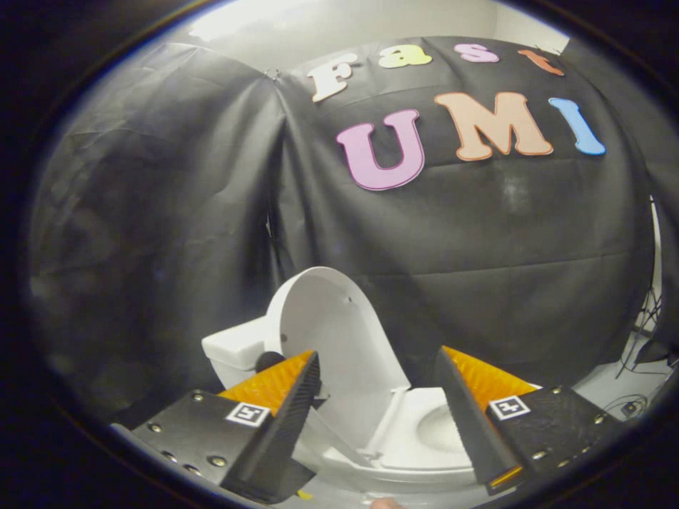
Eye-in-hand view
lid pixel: (335, 335)
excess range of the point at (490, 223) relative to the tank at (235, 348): 33.6 centimeters
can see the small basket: no
